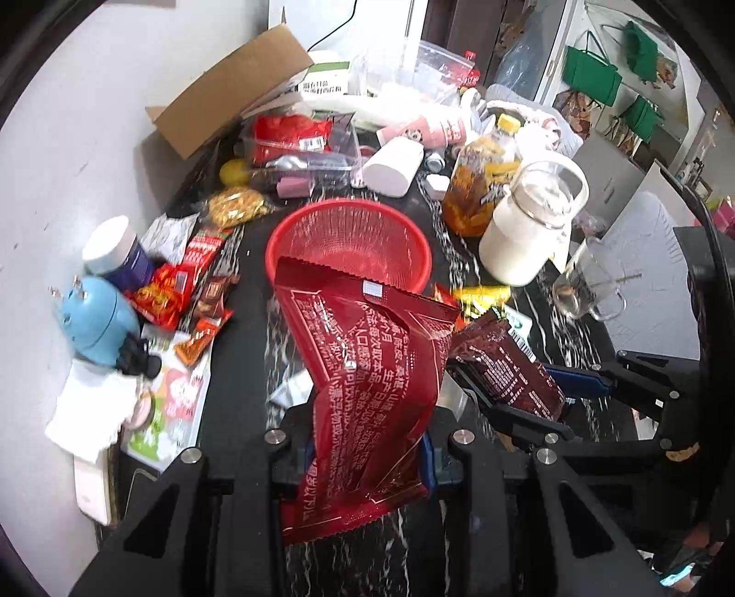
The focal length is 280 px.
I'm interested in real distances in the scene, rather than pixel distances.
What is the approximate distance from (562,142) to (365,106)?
447mm

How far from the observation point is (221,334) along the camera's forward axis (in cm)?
28.7

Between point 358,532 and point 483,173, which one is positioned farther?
point 483,173

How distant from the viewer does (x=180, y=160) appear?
16.59 inches

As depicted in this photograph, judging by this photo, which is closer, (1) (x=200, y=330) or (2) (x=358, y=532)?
(2) (x=358, y=532)

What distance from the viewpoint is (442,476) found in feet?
0.219

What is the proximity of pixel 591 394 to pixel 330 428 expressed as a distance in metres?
0.159

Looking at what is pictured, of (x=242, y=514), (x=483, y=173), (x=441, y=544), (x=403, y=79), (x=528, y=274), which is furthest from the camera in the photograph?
(x=403, y=79)

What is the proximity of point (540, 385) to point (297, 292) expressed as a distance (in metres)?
0.150

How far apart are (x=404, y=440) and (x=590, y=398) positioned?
13.2cm

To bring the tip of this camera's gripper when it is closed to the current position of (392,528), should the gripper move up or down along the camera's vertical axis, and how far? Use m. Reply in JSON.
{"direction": "down", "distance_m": 0.164}

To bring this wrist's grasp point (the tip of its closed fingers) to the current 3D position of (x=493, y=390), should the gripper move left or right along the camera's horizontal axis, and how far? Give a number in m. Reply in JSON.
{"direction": "right", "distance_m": 0.072}

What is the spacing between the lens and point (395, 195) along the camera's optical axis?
0.449 metres

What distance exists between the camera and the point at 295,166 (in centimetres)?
41.4

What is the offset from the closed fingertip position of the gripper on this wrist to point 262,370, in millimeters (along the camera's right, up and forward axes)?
(-106, -27, 142)

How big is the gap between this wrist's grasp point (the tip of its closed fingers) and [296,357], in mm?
171

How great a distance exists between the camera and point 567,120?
1193 millimetres

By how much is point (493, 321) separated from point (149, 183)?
1.735ft

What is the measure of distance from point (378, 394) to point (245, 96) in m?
0.406

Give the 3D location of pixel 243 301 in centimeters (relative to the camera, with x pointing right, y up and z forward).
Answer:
(-14.6, 1.1, 31.3)

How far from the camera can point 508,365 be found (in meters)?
0.148

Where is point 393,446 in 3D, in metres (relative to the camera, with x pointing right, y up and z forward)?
(0.009, -0.046, 0.089)

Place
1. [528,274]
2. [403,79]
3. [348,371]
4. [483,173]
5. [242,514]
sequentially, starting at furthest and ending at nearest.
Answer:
[403,79] → [528,274] → [483,173] → [348,371] → [242,514]

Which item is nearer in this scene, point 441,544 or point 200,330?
point 441,544

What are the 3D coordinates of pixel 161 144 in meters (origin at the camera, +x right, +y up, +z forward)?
(-0.369, 0.301, 0.342)

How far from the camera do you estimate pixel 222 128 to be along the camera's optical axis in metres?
0.308

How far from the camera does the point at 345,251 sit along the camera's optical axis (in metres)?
0.369
